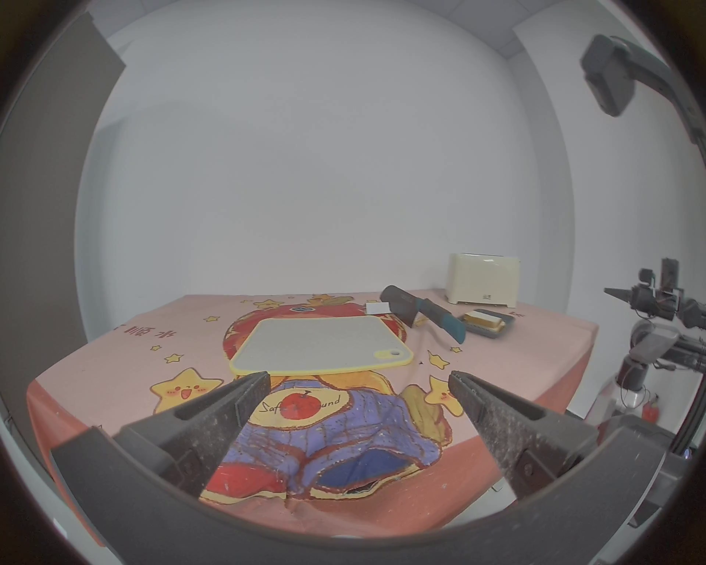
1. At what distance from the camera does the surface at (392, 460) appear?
11.6 cm
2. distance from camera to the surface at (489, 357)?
25.5 cm
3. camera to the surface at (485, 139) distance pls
73.1 cm
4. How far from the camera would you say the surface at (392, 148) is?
64.8 cm
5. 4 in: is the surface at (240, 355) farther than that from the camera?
yep
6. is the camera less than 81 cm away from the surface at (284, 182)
yep
